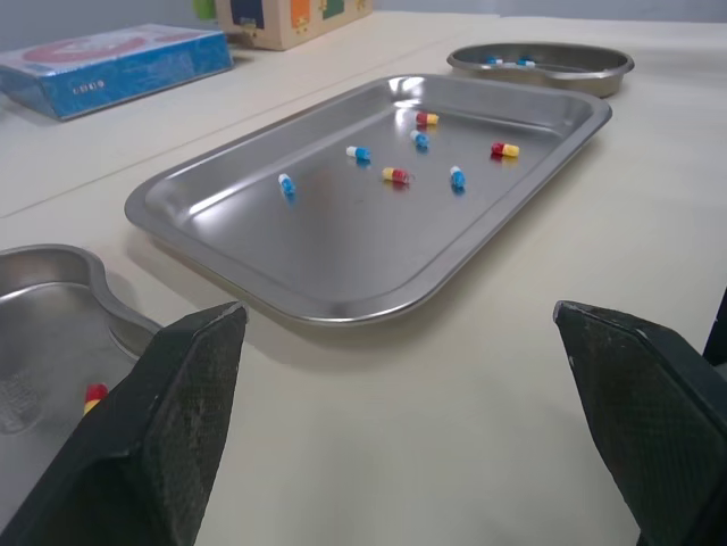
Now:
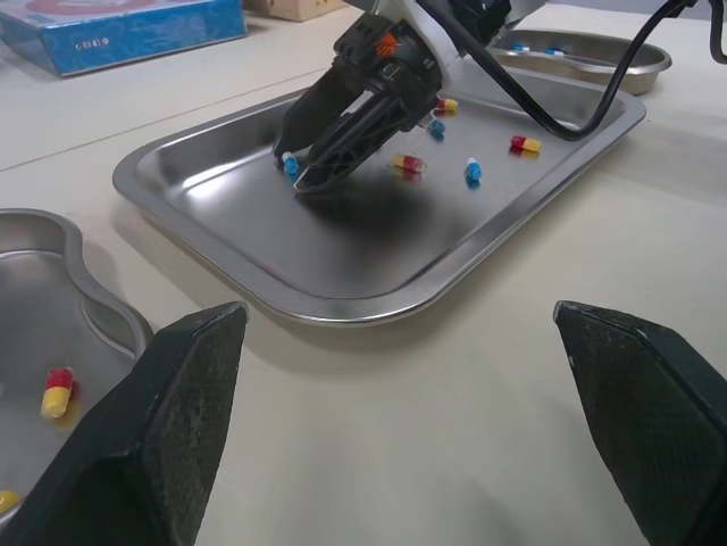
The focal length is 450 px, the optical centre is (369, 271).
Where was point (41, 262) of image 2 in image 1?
[65, 292]
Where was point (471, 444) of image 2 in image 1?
[473, 419]
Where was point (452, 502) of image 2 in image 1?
[459, 469]
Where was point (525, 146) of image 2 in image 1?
[504, 152]
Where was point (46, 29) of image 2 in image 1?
[45, 76]
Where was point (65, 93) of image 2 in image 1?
[66, 135]
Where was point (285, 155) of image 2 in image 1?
[281, 177]
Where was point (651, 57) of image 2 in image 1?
[615, 61]
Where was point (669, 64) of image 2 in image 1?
[632, 66]
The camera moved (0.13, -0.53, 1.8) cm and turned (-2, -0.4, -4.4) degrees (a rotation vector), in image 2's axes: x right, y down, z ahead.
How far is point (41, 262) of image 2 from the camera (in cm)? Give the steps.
Match in image 1: (65, 292)
Lens distortion: too large to triangulate
Depth ≈ 20.4 cm
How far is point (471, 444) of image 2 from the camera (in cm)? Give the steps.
Match in image 1: (473, 419)
Lens distortion: small
Without the rotation = (473, 419) rotated by (2, 0.4, 4.4) degrees = (464, 410)
Shift in y = 410 − 444 = -34 px
Pixels from centre = 410 − 271 = 139 px
Depth = (focal length × move down − pixels from centre × move ahead) ÷ shift = (450 × (-0.53) − 139 × 1.8) ÷ (-34) = (-238.5 − 250.2) ÷ (-34) = -488.7 ÷ (-34) = 14.4 cm
